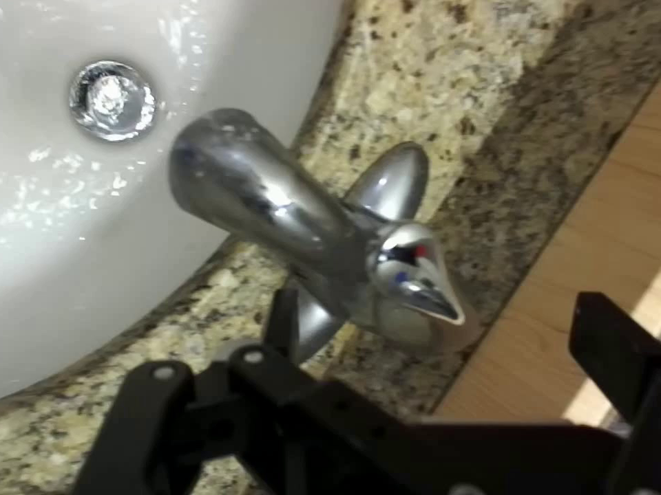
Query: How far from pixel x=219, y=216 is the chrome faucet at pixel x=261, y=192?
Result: 1.8 centimetres
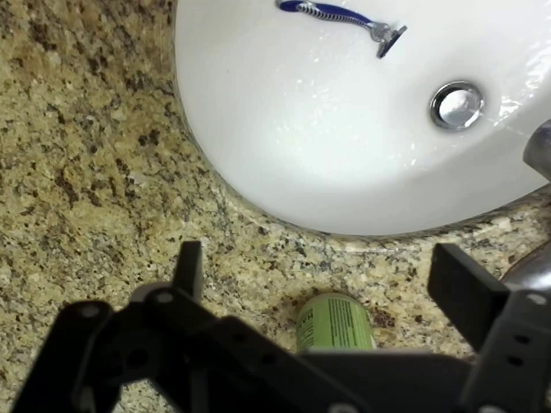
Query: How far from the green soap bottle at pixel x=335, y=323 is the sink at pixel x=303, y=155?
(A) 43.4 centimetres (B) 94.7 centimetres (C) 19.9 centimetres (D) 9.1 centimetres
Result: C
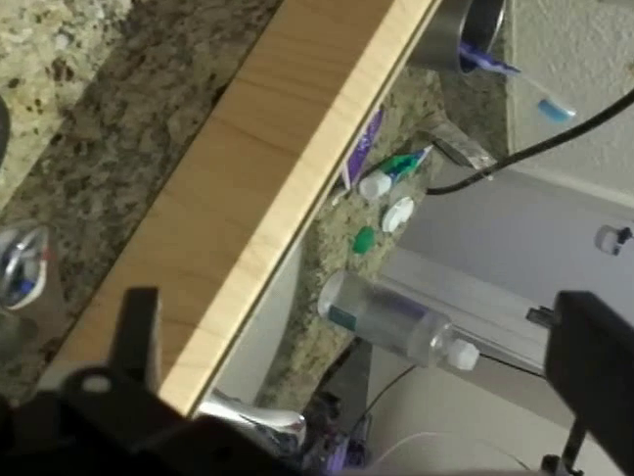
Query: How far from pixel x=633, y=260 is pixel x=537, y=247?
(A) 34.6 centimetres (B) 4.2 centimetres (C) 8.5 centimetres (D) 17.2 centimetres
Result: A
